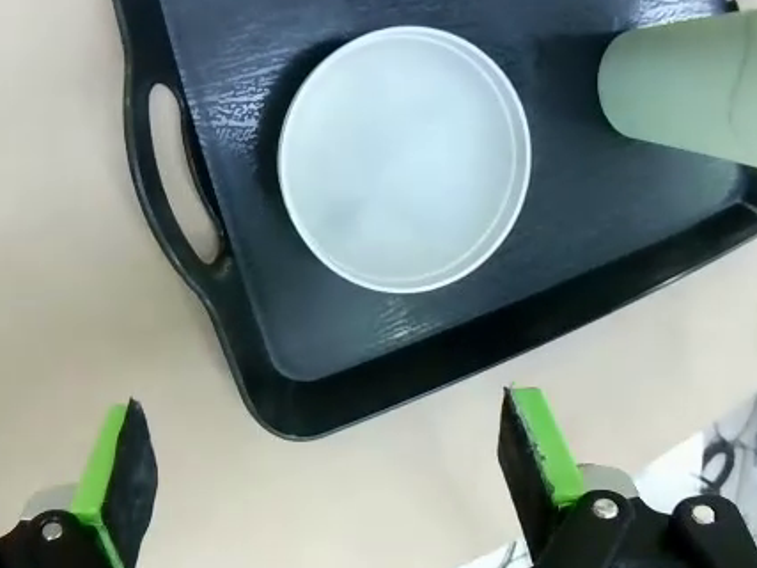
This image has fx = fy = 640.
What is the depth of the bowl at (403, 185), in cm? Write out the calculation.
True span ≈ 11.4 cm
Opposite edges: (404, 27), (404, 293)
Apparent span = 293 - 27 = 266 px
Depth = focal length · true span / apparent span = 640 · 11.4 / 266 = 27.4 cm
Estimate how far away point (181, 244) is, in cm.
27.2
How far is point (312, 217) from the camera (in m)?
0.276
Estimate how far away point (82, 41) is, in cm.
27.0
